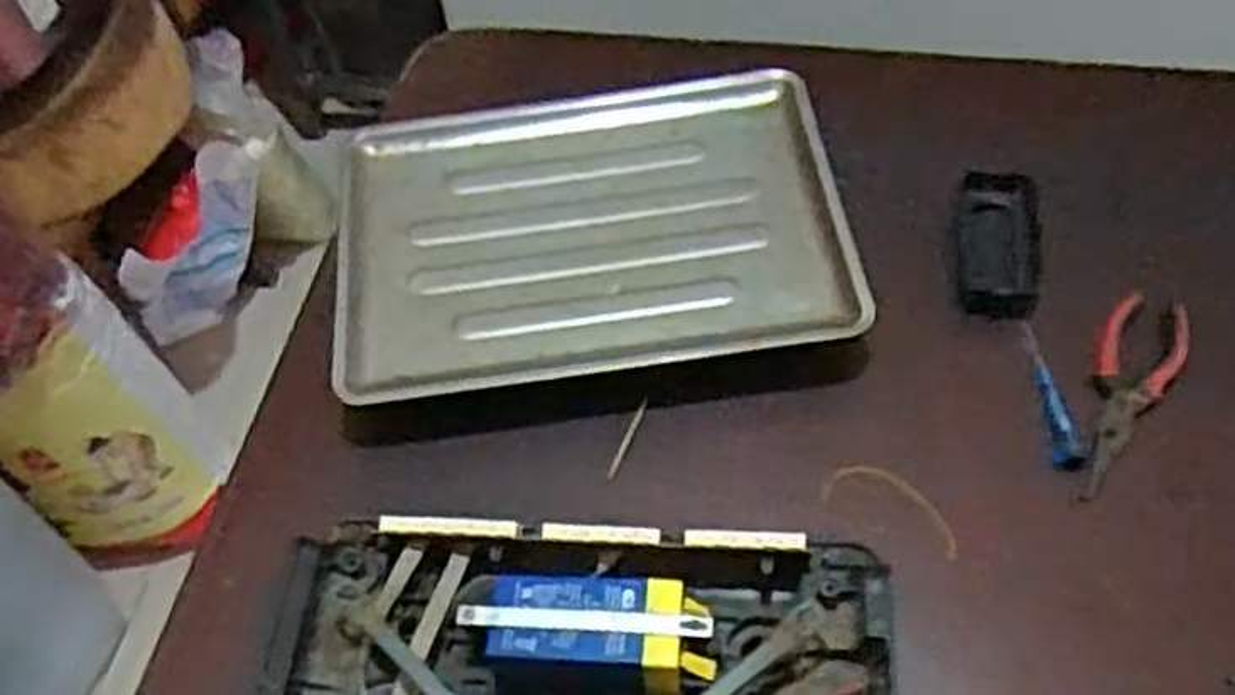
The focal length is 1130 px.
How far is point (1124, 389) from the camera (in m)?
0.693
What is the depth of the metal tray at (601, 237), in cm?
80.1
